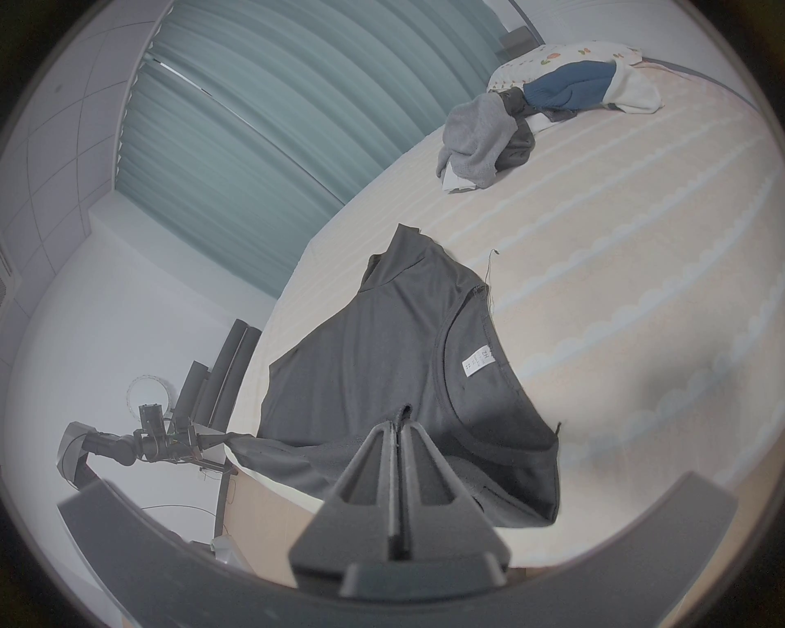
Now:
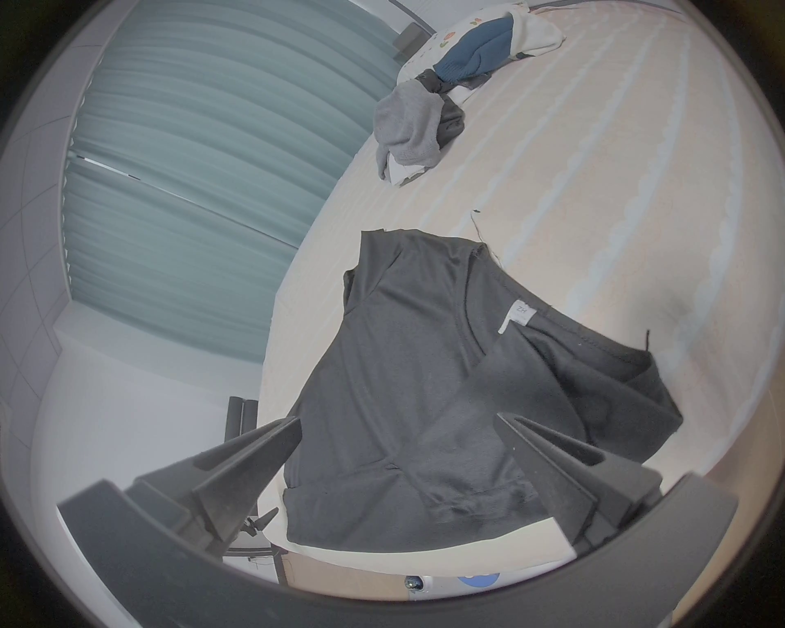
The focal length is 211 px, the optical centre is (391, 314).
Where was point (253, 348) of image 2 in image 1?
[273, 282]
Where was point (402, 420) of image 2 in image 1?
[367, 396]
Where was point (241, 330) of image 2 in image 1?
[267, 262]
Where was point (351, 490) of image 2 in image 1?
[311, 434]
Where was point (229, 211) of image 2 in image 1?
[290, 150]
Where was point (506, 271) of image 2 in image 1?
[492, 317]
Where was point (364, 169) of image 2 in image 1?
[428, 156]
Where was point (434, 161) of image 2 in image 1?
[486, 183]
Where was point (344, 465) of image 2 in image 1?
[313, 413]
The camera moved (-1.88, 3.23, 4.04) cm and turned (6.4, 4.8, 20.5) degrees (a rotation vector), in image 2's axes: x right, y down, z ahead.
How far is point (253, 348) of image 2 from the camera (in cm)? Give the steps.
Match in image 1: (273, 282)
Lens distortion: too large to triangulate
Estimated depth ≈ 208.4 cm
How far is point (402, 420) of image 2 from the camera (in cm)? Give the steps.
Match in image 1: (367, 396)
Lens distortion: small
Without the rotation = (367, 396) rotated by (-6.4, -4.8, -20.5) degrees = (384, 431)
Shift in x = 384 − 402 = -18 px
Pixels from centre = 384 − 391 = -7 px
Depth = (focal length × move right − pixels from centre × move ahead) / shift = (211 × (-1.88) − (-7) × 4.04) / (-18) = (-396.68 − (-28.28)) / (-18) = -368.4 / (-18) = 20.5 cm
